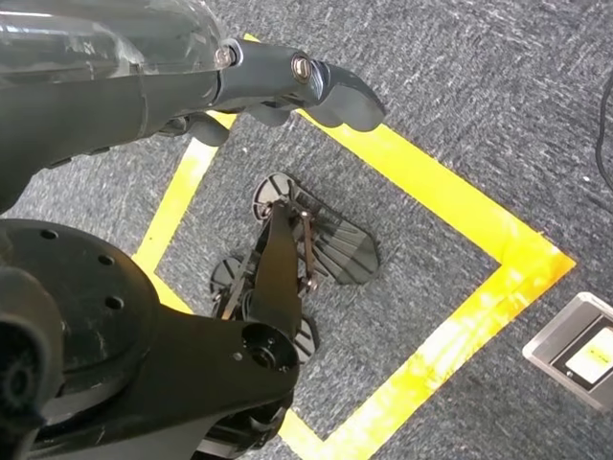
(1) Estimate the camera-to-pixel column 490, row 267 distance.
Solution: 561 mm
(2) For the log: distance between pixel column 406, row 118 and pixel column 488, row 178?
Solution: 134 mm
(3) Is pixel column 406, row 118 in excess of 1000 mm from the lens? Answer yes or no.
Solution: No
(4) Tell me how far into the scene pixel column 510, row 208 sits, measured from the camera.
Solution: 540 mm
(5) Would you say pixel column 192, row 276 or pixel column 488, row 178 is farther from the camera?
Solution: Pixel column 192, row 276
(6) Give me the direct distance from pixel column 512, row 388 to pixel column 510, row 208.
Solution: 241 mm
